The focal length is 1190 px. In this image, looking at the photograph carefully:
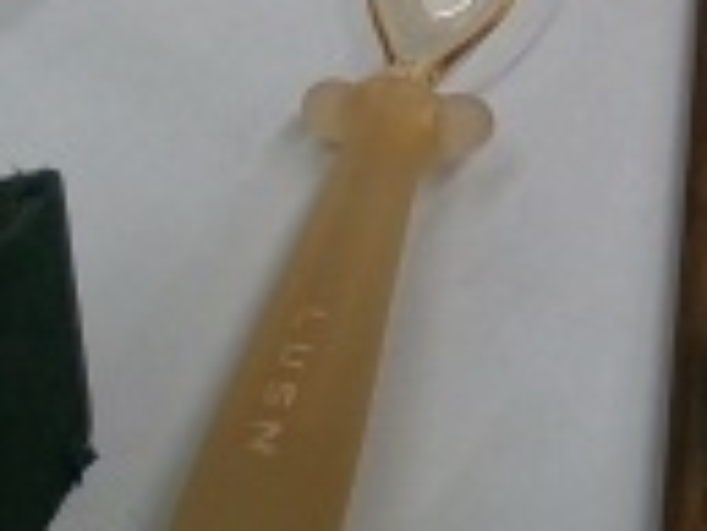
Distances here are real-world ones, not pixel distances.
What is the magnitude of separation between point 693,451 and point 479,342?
0.032 meters

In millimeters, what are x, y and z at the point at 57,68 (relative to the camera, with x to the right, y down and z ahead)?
(-44, -30, 187)

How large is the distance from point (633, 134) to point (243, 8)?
6.6cm

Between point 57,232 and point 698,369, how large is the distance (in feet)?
0.308

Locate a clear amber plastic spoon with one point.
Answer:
[364,221]

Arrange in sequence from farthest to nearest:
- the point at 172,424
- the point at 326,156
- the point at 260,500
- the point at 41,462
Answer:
the point at 326,156 > the point at 172,424 > the point at 260,500 > the point at 41,462

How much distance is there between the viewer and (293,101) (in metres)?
0.184

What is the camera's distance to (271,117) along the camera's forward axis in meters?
0.182

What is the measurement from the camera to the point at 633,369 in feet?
0.518

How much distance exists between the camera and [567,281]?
165 mm

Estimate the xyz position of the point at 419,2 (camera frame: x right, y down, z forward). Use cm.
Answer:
(1.1, -4.3, 19.2)

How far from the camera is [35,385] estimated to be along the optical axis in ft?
0.289

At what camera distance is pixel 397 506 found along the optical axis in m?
0.149

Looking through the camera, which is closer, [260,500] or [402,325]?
[260,500]

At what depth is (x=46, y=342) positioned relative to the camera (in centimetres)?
8.9

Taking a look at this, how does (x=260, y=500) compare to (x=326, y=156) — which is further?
(x=326, y=156)

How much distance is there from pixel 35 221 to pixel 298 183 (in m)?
0.090

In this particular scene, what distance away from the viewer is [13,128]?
0.595 ft
